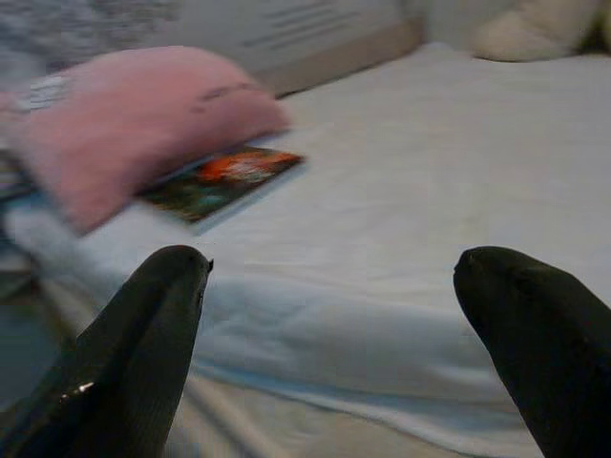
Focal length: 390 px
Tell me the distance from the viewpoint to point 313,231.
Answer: Roughly 0.419 meters.
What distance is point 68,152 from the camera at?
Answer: Maybe 0.500 meters.
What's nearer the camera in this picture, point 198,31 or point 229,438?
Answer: Point 229,438, it seems.
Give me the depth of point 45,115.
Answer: That's 0.524 meters.
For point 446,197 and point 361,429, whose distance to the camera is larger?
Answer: The farther one is point 446,197.
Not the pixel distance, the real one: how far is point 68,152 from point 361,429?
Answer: The distance is about 0.477 meters.
